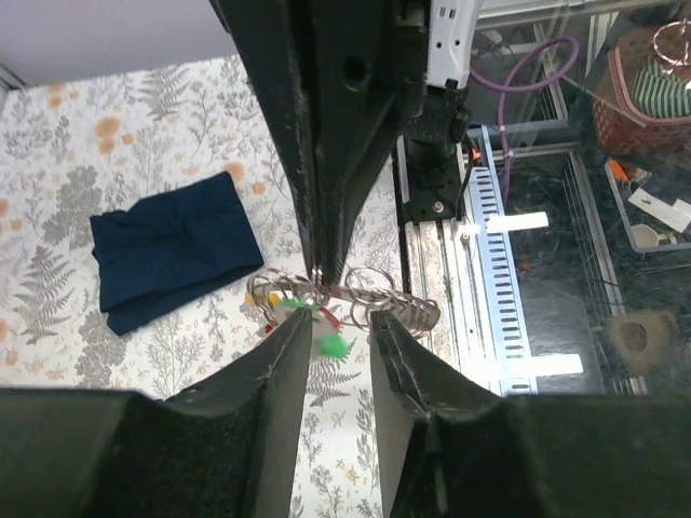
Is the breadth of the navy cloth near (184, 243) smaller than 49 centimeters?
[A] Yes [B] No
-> [A] Yes
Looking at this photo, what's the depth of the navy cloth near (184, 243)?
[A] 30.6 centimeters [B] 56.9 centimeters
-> [B] 56.9 centimeters
